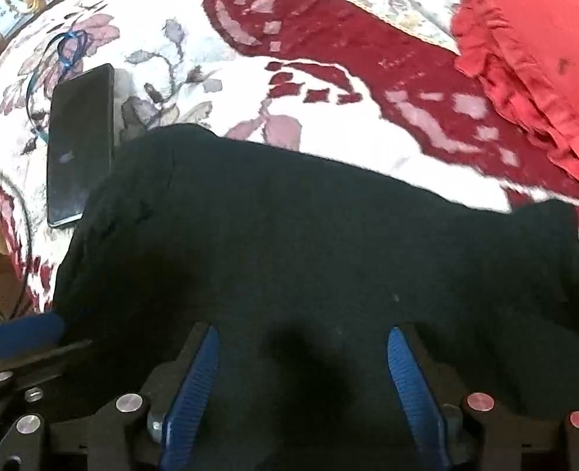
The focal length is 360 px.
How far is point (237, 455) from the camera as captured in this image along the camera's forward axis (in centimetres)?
13.2

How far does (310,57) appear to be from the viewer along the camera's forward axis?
12.92 inches

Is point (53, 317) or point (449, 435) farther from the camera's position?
point (53, 317)

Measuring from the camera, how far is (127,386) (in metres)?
0.143

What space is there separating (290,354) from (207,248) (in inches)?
2.75

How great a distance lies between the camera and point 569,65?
172mm

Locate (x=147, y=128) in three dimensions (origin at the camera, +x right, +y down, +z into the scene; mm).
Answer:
(-141, -106, 331)

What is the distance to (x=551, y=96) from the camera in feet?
0.633

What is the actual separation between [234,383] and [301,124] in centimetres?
18.9

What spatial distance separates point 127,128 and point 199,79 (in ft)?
0.292

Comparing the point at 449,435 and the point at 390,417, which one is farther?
the point at 390,417

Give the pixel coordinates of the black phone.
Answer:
[80, 145]

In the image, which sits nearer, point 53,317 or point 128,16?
point 53,317

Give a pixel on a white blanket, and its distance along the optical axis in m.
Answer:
[201,57], 0.341 m

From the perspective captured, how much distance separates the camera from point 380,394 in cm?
13.3

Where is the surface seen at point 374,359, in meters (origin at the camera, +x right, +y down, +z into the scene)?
(0.035, 0.051, 0.140)

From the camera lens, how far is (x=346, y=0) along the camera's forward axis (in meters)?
0.343

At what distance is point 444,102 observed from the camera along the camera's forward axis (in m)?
0.234

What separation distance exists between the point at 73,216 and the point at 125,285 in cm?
14.5
